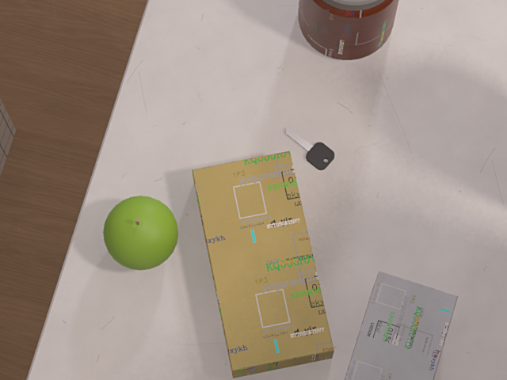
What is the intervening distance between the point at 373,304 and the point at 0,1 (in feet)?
4.265

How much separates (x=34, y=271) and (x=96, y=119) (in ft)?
0.854

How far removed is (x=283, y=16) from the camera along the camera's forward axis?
4.171 feet

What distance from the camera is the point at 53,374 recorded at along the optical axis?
1.175 meters

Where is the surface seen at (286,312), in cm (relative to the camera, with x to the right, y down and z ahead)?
(2.7, 10.1, 115.3)

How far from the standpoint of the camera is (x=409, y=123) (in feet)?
4.068

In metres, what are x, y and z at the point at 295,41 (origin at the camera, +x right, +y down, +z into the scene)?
(0.038, -0.135, 1.264)

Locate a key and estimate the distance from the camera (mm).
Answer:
[314,151], 1229 mm

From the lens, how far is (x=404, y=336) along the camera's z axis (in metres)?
1.110

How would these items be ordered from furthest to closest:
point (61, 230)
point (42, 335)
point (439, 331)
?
point (61, 230) > point (42, 335) > point (439, 331)

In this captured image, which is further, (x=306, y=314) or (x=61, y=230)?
(x=61, y=230)

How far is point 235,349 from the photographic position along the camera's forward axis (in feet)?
3.752

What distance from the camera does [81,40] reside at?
2227mm

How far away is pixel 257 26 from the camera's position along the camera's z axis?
4.161 ft

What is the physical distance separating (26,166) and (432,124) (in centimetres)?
105.8

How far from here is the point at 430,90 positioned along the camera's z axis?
124.9 centimetres

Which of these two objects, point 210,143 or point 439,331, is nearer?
point 439,331

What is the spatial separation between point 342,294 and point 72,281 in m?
0.233
